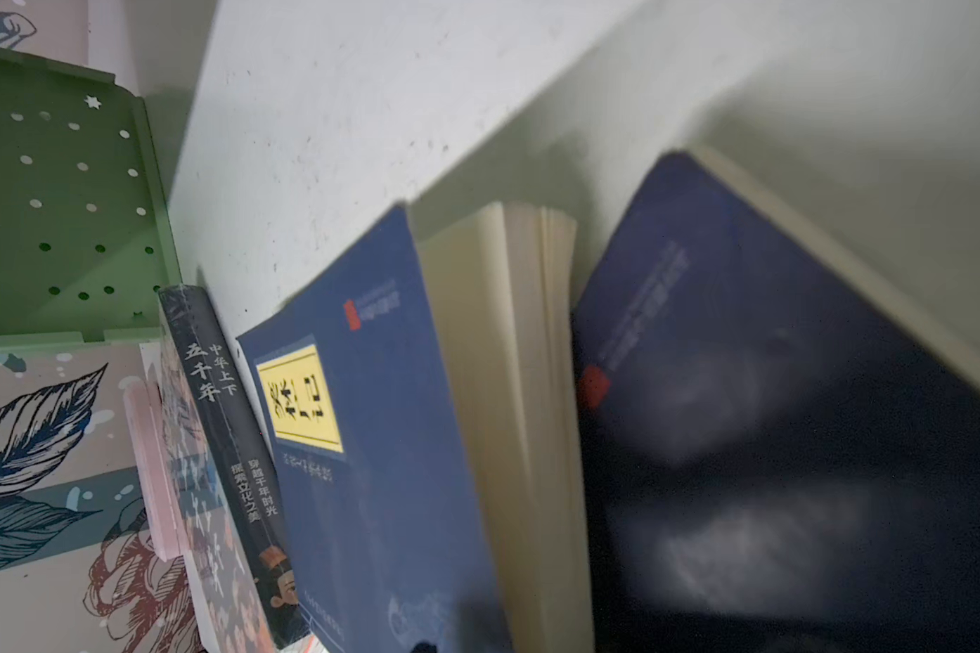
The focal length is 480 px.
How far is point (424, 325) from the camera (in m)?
0.083
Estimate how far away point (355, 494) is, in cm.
13.1
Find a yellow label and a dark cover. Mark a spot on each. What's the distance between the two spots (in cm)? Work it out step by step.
Yellow label: pixel (291, 374), depth ≈ 15.0 cm
Dark cover: pixel (751, 374), depth ≈ 6.4 cm
Offset in the image plane ≈ 10.3 cm
Depth offset = 15.0 - 6.4 = 8.6 cm
Straight-line distance = √(offset in the image plane² + depth offset²) = √(10.3² + 8.6²) = 13.4 cm
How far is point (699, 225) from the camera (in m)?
0.065
